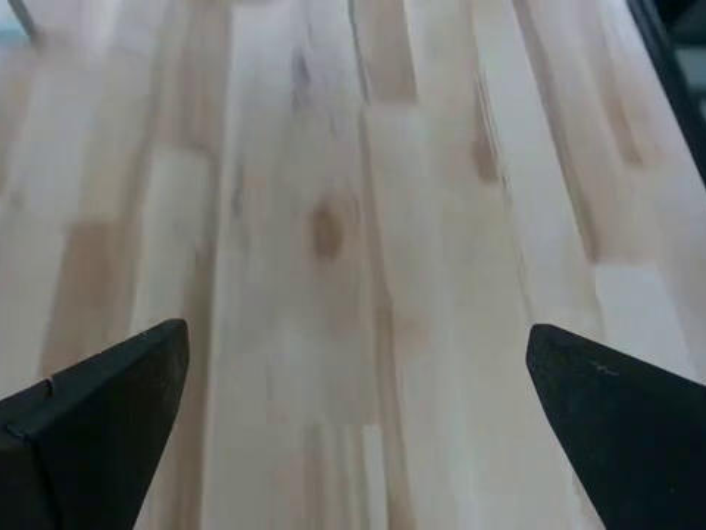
**Question:** What's the camera depth reading for the spot at pixel (x=240, y=485) (inches)?
**Answer:** ~8.8 inches

**Question:** Judging from the image, how far is the spot at pixel (x=506, y=304) from the spot at pixel (x=219, y=214) (inches)?
**Answer:** ~6.9 inches

**Question:** The spot at pixel (x=109, y=58) and the spot at pixel (x=240, y=485): distance (inches)?
**Answer:** ~11.7 inches

**Question:** How far apart are the spot at pixel (x=152, y=198) and the spot at pixel (x=350, y=477) in real space, point to point (inches)?
**Answer:** ~7.7 inches

**Question:** Could you check which is nearer to the camera, the spot at pixel (x=109, y=58) or the spot at pixel (x=219, y=214)?
**Answer:** the spot at pixel (x=219, y=214)

